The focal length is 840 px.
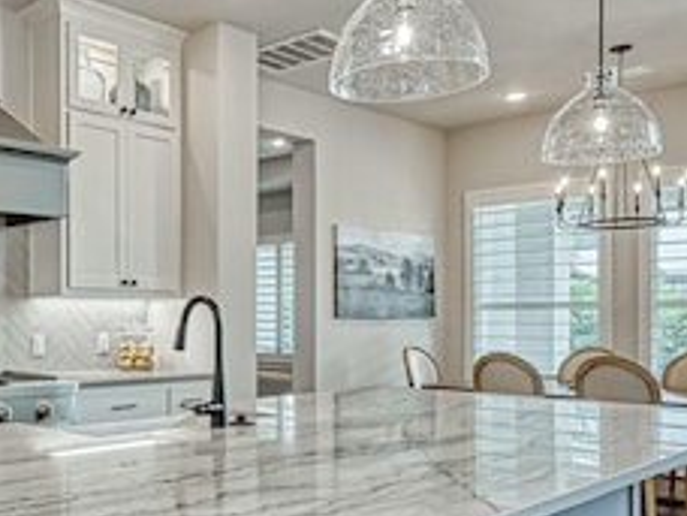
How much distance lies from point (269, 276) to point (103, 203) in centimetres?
483

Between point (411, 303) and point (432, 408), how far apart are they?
4.33m

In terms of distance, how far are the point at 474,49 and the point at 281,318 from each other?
21.3ft

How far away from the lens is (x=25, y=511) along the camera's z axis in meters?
1.23

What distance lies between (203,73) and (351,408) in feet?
8.89

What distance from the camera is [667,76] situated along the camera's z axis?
6688mm

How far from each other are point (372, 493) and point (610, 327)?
5.75m

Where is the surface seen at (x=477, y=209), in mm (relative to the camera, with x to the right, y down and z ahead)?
(1033, -390, 7681)

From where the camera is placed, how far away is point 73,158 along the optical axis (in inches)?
156

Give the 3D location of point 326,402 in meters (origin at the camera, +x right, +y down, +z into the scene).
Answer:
(-0.08, 0.50, 2.92)

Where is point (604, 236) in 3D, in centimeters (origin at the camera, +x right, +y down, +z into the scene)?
(185, -14, 707)

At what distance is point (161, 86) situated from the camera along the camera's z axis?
4.83 m

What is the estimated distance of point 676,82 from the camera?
686 centimetres

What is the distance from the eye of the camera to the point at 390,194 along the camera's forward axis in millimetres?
7123

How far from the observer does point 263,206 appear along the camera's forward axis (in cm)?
936

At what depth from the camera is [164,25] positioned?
15.6 ft

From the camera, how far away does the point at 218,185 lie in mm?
4746
